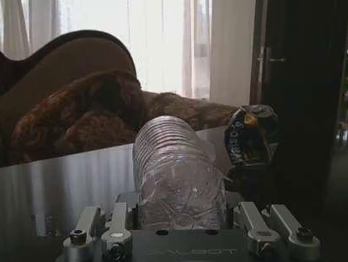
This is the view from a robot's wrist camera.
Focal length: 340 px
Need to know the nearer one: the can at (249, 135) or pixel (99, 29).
I'd say the can at (249, 135).

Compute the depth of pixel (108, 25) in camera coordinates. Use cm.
Somewhere near 255 cm.

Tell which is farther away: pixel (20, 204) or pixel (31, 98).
I'd go with pixel (31, 98).

